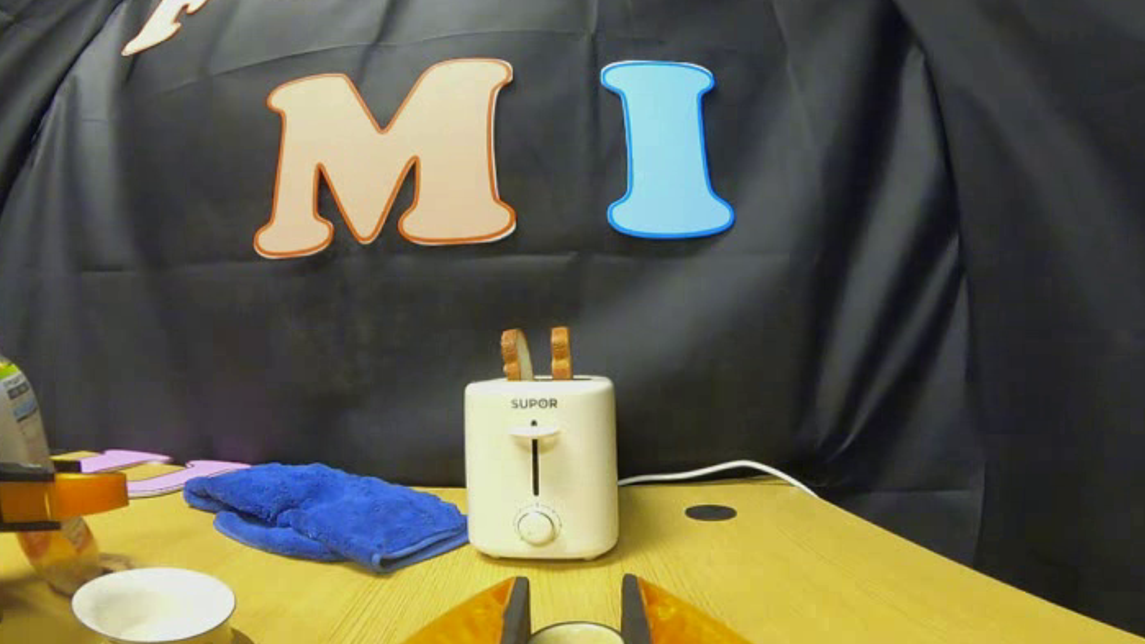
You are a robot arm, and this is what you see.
### Cropping away the half of the image without the part of the blue cloth at (313, 512), which half would be kept, left or right?
a: left b: right
a

### If the image were rotated by two quarter turns, would the blue cloth at (313, 512) sit on the right or left?
a: left b: right
b

